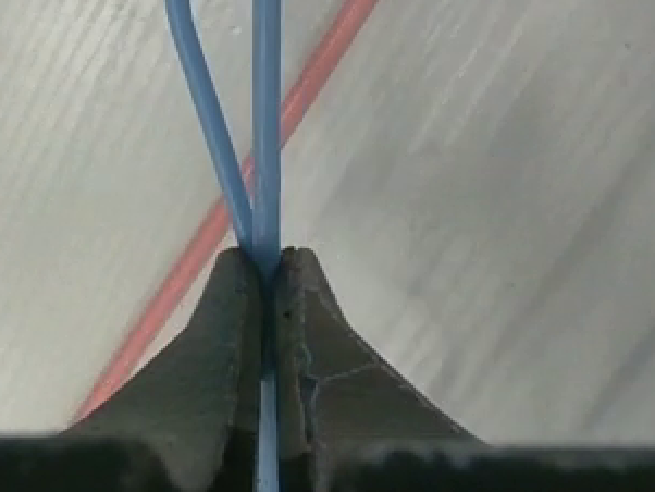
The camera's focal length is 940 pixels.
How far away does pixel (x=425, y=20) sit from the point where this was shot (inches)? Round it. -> 7 in
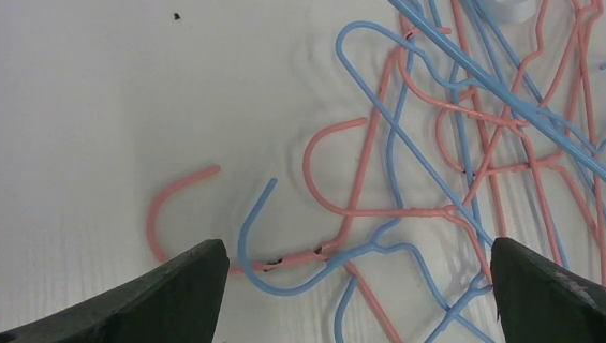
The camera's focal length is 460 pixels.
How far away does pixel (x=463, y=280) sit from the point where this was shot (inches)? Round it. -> 11 in
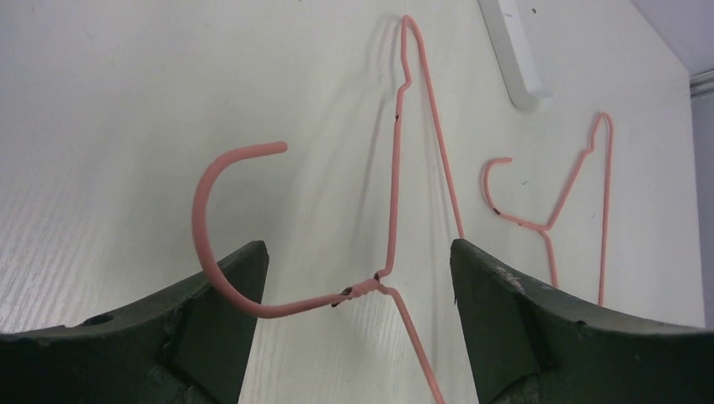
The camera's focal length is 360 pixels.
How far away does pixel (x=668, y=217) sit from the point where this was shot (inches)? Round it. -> 22 in
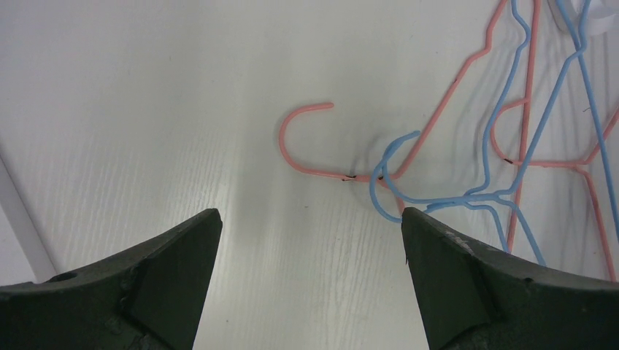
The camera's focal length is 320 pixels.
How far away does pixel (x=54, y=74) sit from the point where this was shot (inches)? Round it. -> 9 in
